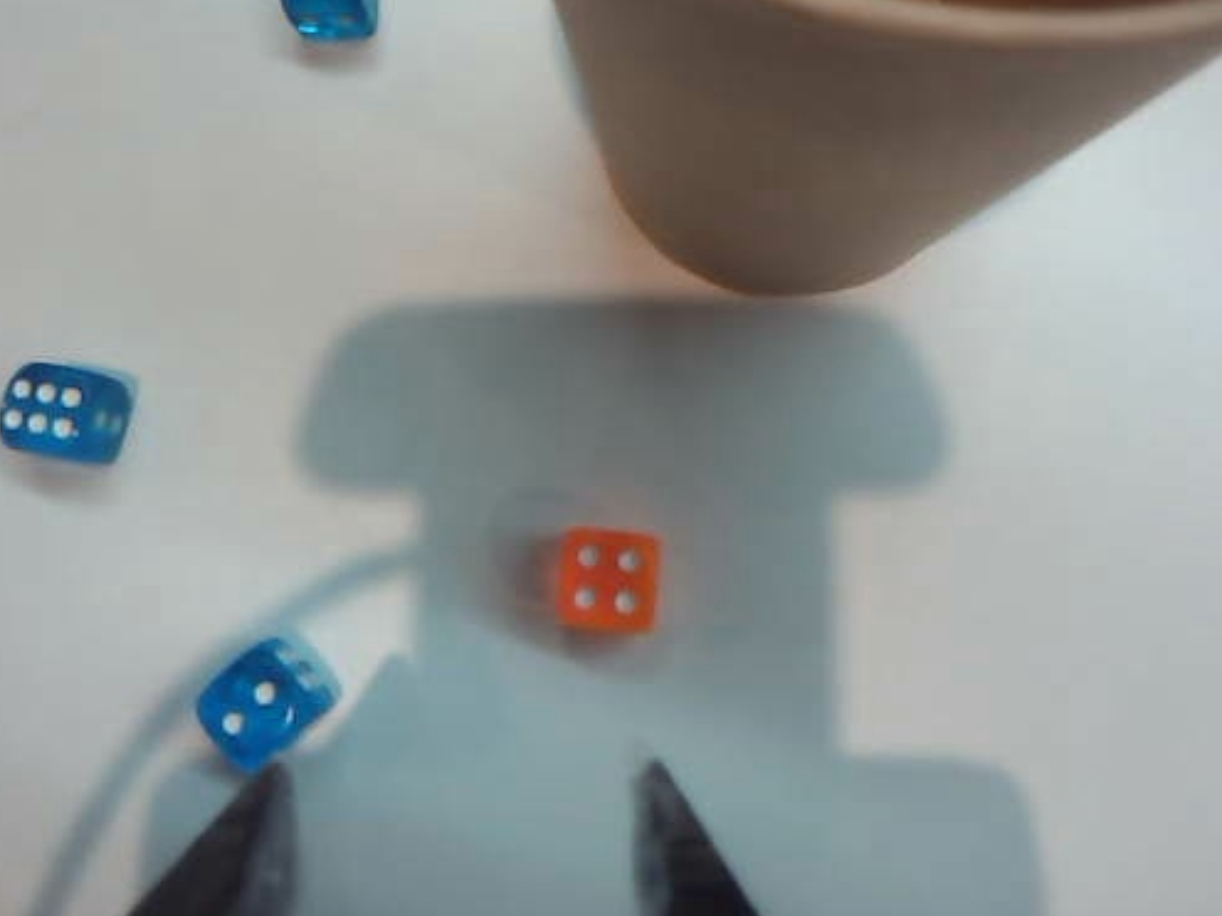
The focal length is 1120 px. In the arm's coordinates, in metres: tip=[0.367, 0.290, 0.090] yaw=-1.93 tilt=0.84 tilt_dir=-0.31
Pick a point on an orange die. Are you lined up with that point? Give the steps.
Orange die: pixel (608, 569)
Spot straight below the gripper: (520, 727)
Offset right in the image ≈ 0.011 m
Offset up in the image ≈ 0.018 m
Image right, in the arm's axes = (cos(yaw), sin(yaw)) = (cos(-1.93), sin(-1.93)) = (-0.352, -0.936)
Image up, in the arm's axes = (-sin(yaw), cos(yaw)) = (0.936, -0.352)
Move = offset right × image right + offset up × image up = 0.011 × (-0.352, -0.936) + 0.018 × (0.936, -0.352) = (0.013, -0.017) m
New position = tip + move = (0.367, 0.290) + (0.013, -0.017) = (0.380, 0.273) m
Distance to move = √(0.013² + (-0.017)²) = 0.021 m
Lined up (within 0.02 m)? 0.021 ≥ 0.02, so no
